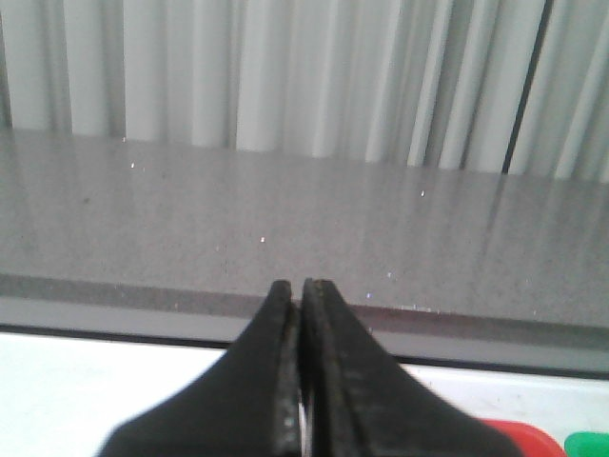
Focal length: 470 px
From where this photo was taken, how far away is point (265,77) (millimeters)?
Point (265,77) is at a depth of 1110 millimeters.
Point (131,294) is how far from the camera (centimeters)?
In camera coordinates, point (131,294) has a depth of 60 centimeters.
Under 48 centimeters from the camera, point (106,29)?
no
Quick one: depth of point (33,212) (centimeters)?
The depth of point (33,212) is 76 centimeters.
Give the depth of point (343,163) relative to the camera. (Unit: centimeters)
From where the picture was taken, point (343,163) is about 114 centimeters away.
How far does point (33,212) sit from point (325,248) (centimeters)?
The distance separating point (325,248) and point (33,212) is roughly 47 centimeters.
